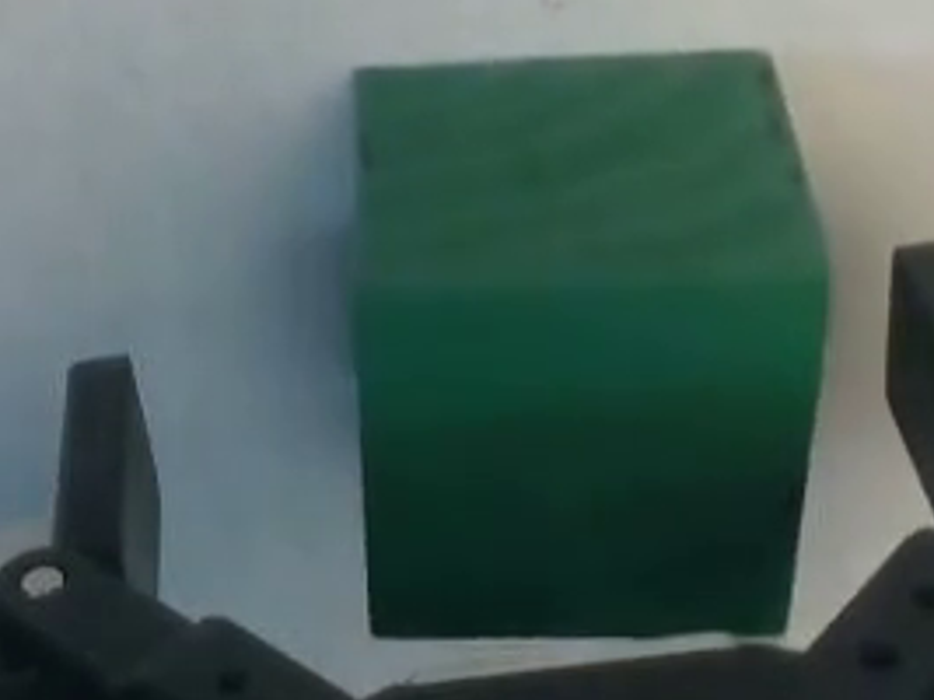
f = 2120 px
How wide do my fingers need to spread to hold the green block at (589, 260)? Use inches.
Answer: around 1.8 in
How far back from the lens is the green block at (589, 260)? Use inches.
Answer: around 8.4 in
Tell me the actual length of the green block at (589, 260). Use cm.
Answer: around 6.8 cm
